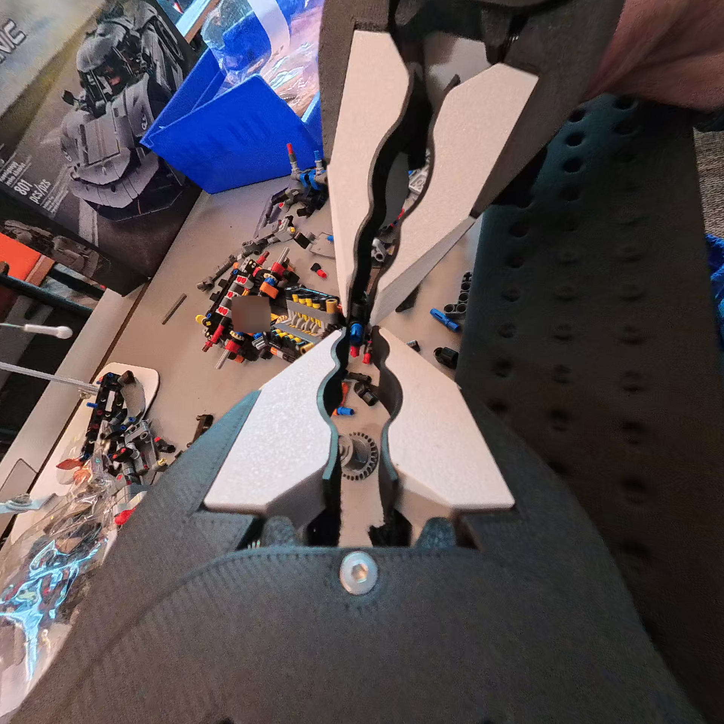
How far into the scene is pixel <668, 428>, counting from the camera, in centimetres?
11.4 cm
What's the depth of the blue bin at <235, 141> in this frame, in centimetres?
36.6 cm
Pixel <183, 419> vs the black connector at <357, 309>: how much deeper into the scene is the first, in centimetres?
15.3 cm
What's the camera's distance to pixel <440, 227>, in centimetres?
11.5 cm
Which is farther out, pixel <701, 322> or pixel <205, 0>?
pixel <205, 0>
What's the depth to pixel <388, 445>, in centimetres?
7.6 cm
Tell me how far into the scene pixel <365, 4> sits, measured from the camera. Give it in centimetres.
10.1 cm
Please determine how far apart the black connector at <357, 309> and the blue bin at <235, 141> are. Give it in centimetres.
36.2 cm
